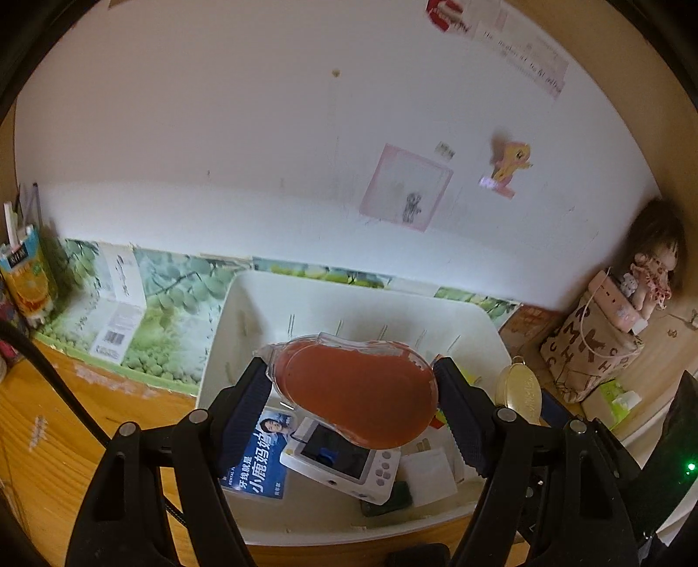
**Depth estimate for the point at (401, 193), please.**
approx. 0.232 metres

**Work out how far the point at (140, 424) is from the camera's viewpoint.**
approx. 0.178 metres

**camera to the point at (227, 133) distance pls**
approx. 0.177 metres

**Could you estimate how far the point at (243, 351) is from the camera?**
approx. 0.281 metres

